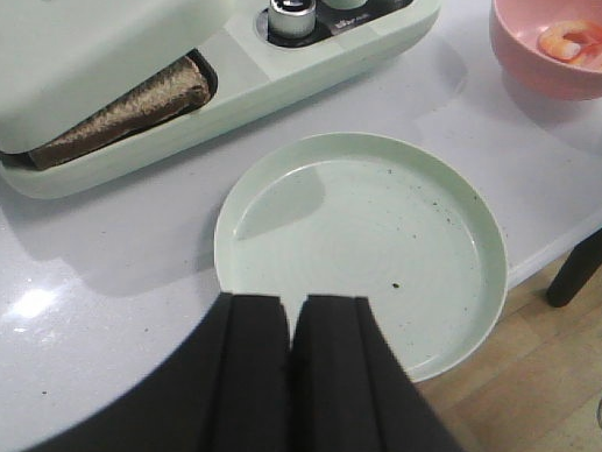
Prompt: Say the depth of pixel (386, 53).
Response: 43.4 cm

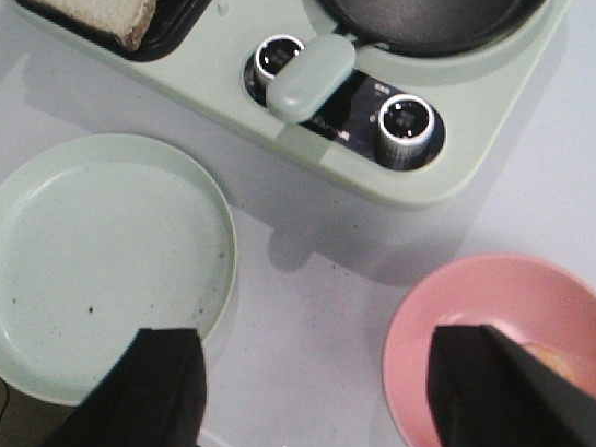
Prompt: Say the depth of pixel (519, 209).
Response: 37.0 cm

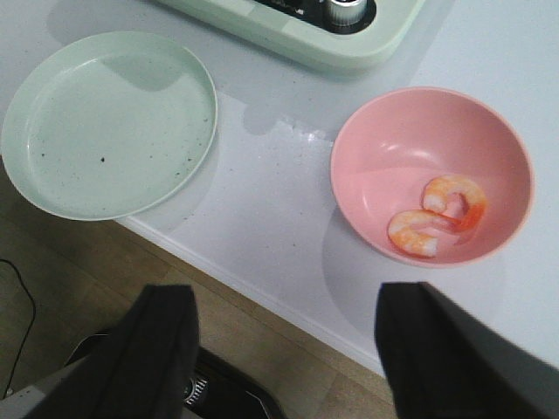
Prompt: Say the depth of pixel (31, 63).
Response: 42.5 cm

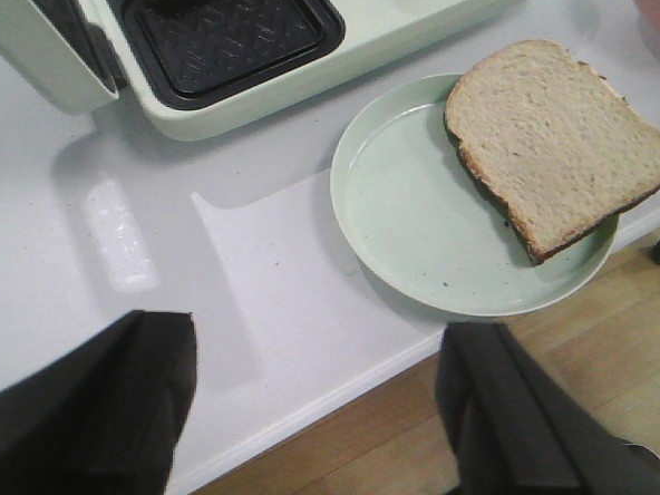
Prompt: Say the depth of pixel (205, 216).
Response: 37.4 cm

